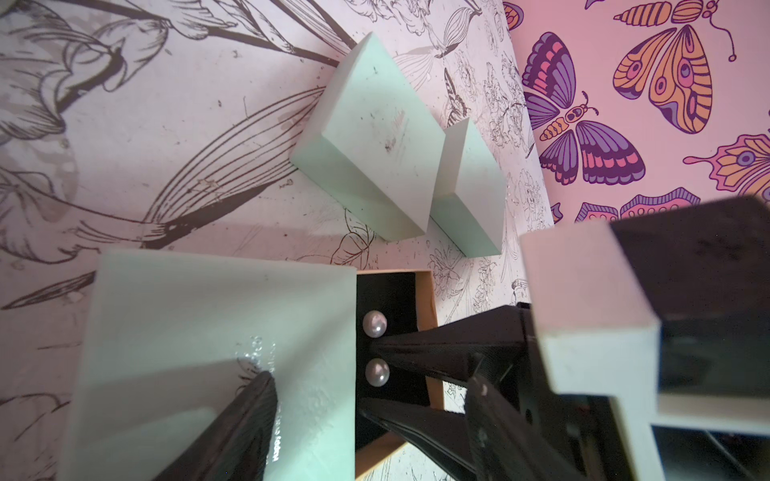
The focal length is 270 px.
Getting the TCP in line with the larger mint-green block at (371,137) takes 0 centimetres to the left and 7 centimetres up.
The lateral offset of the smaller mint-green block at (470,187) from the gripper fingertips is 9 centimetres to the right.
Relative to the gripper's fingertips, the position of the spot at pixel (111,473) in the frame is lower.
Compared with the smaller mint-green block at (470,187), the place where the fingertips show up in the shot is lower.
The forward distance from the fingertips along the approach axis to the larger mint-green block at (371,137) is 10 centimetres.
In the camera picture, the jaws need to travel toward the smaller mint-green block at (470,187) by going up.
